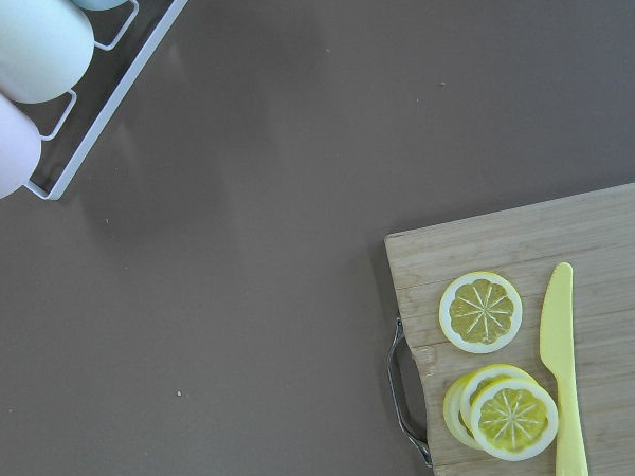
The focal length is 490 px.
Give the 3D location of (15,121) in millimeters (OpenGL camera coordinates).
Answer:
(-186, 72, -301)

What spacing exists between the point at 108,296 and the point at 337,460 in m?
0.225

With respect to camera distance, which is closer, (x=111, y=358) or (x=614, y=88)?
(x=614, y=88)

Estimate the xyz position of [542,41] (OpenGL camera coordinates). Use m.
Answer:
(0.166, 0.145, -0.363)

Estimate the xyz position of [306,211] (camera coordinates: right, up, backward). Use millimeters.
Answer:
(-9, 21, -384)

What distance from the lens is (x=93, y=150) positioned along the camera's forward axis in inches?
15.79

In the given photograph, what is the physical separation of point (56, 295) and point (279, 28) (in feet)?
0.930

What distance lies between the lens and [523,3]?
14.31 inches

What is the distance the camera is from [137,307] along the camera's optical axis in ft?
1.309

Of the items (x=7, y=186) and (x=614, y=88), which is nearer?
(x=7, y=186)

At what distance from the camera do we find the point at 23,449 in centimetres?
41.1

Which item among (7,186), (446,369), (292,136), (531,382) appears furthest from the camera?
(292,136)

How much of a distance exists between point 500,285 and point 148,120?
299 millimetres

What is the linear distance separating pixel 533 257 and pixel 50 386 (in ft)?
1.300

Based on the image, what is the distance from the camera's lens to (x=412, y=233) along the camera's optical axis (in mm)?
361

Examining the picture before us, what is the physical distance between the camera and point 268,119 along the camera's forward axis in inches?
15.18

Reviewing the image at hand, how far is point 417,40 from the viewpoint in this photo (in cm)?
37.2

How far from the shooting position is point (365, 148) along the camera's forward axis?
1.241 feet

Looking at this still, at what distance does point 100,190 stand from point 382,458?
0.310 meters

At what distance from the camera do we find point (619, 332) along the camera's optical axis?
1.132 ft

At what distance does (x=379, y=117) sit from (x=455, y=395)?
0.695ft

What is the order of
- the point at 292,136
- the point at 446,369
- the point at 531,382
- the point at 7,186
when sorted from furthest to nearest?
the point at 292,136, the point at 446,369, the point at 531,382, the point at 7,186

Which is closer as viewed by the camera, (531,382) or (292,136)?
(531,382)
